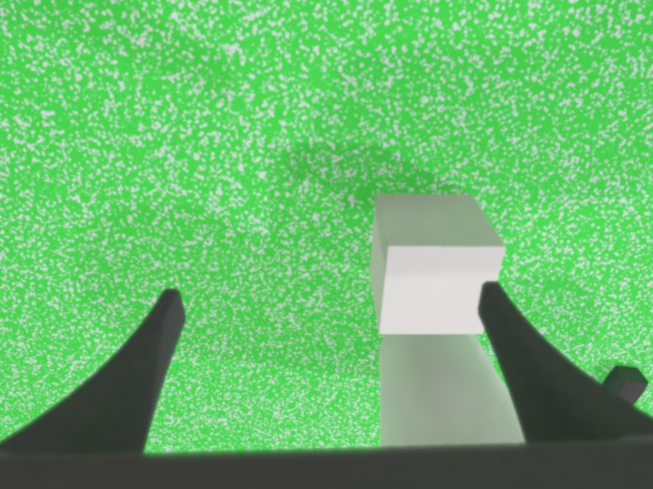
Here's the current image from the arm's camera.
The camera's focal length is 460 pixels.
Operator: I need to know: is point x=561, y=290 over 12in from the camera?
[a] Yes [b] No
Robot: b
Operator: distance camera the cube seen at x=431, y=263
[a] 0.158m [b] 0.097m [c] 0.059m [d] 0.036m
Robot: a
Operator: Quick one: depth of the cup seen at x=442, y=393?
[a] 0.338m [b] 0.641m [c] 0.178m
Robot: c
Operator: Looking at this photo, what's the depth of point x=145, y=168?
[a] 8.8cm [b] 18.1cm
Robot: b
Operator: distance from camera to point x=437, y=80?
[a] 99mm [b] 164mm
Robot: b
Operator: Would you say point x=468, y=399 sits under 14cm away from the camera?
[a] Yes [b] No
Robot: b
